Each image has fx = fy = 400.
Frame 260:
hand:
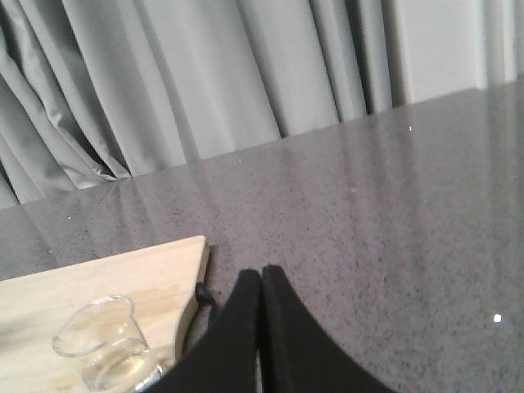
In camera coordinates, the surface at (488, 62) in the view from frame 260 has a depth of 68.6 centimetres.
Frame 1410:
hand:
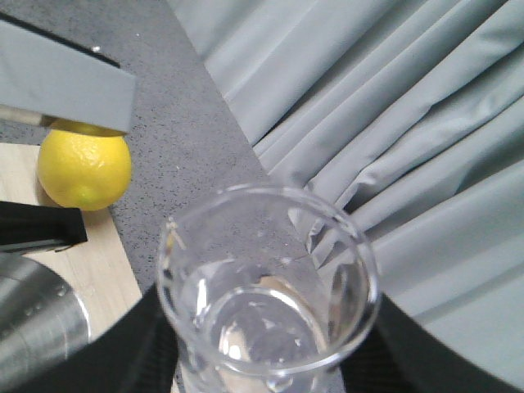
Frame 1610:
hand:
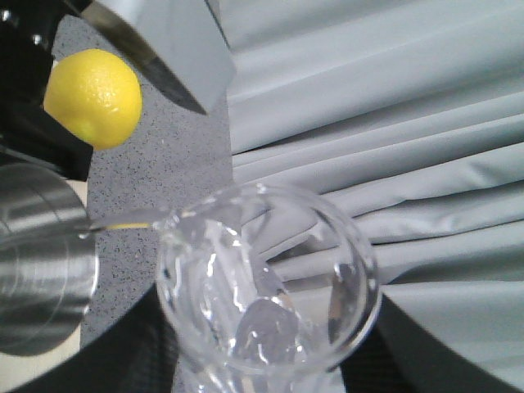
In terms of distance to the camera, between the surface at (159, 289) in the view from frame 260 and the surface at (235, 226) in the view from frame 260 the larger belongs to the surface at (235, 226) in the view from frame 260.
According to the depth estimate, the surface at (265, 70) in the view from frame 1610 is 69.5 centimetres from the camera.
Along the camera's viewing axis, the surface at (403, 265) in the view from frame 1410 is 53.7 centimetres out.
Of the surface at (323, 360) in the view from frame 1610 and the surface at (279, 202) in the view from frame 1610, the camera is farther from the surface at (279, 202) in the view from frame 1610.
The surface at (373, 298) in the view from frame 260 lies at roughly 31.2 centimetres from the camera.
